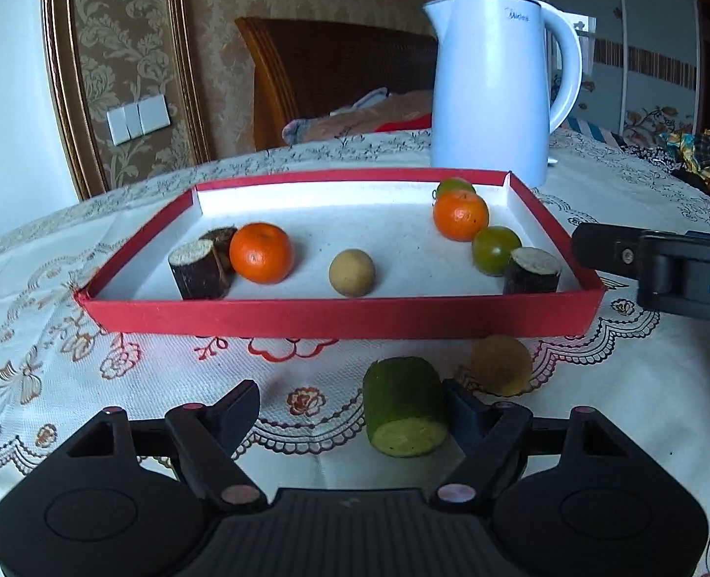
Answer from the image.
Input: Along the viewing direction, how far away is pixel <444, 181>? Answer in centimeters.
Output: Around 30.1 cm.
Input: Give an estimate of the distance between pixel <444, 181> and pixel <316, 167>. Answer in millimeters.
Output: approx 214 mm
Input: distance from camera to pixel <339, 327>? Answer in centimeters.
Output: About 19.1 cm.
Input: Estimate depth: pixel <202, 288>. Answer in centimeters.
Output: Depth: 22.2 cm.
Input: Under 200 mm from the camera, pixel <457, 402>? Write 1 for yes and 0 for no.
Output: 1
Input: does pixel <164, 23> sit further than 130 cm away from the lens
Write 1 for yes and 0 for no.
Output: 0
